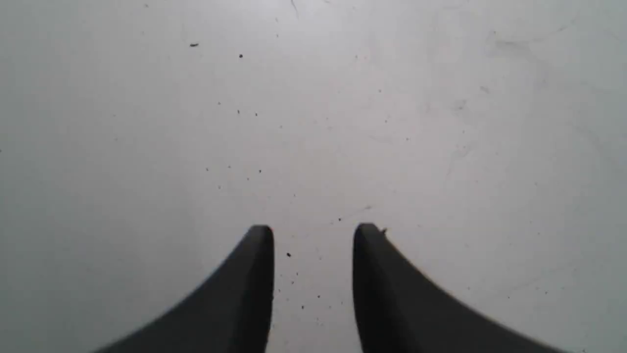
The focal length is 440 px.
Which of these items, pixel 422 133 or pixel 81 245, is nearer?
pixel 81 245

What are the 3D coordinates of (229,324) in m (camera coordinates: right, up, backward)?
(-0.012, -0.027, -0.069)

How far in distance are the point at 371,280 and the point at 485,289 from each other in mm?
173

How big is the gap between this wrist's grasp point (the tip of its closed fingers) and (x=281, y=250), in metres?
0.103

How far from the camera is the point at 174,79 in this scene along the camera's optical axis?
213 mm

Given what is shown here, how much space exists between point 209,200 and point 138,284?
0.050m

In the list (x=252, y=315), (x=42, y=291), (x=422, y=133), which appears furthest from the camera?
(x=422, y=133)

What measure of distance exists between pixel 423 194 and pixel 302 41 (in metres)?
0.103

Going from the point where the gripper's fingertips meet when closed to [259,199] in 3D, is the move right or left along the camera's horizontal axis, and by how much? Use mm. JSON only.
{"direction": "left", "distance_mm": 26}

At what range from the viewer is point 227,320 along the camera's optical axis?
71mm

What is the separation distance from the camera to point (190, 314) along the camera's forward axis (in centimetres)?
7.3

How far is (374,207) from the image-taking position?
0.231 metres

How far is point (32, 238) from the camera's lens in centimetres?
20.0

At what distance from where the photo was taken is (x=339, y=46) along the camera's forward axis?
0.229 metres

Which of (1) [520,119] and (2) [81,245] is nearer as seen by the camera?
(2) [81,245]

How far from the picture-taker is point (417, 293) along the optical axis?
8.1 centimetres

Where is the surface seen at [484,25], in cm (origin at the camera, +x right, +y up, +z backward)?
(9.7, 6.9, -24.5)

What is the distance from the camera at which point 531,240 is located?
0.247 metres

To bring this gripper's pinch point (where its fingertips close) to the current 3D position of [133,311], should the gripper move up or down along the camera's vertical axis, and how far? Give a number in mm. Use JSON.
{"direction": "down", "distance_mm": 45}

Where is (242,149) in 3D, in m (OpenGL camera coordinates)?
(-0.033, 0.000, -0.219)

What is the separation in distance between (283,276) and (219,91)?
9.7cm

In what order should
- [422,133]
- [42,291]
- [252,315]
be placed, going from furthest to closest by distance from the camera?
[422,133] → [42,291] → [252,315]

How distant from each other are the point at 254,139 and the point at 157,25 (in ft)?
0.233

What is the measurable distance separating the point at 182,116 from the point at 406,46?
0.122 m

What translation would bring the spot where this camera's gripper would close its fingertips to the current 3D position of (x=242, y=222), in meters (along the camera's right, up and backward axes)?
(-0.034, -0.006, -0.096)

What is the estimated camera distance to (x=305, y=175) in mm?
224

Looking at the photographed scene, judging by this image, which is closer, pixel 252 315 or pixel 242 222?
pixel 252 315
